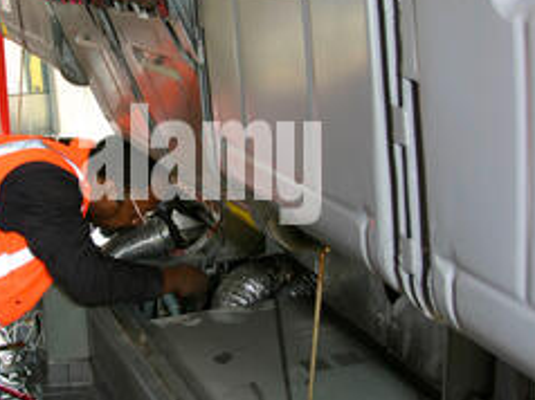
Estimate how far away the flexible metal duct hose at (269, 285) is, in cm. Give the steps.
Edges: (211, 296), (314, 277)
Actual size ≈ 34.0 cm
Apparent size = √((314 - 211)² + (296 - 277)²) = 105 px
Focal length ≈ 920 px
Distance from the camera = focal length × actual size / apparent size = 920 × 34.0 / 105 = 297.9 cm
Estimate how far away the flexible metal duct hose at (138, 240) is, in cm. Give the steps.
Edges: (108, 254), (168, 224)
Actual size ≈ 23.8 cm
Apparent size = √((168 - 108)² + (254 - 224)²) = 67 px
Distance from the camera = focal length × actual size / apparent size = 920 × 23.8 / 67 = 326.8 cm
